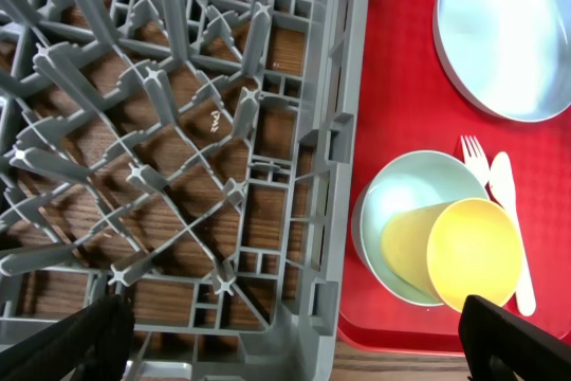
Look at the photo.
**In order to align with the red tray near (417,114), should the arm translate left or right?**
Right, judging by the image.

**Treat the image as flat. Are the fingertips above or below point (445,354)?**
In the image, the fingertips are above point (445,354).

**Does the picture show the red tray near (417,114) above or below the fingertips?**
The red tray near (417,114) appears above the fingertips in the picture.

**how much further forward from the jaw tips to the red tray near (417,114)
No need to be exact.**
That'd be 25 cm.

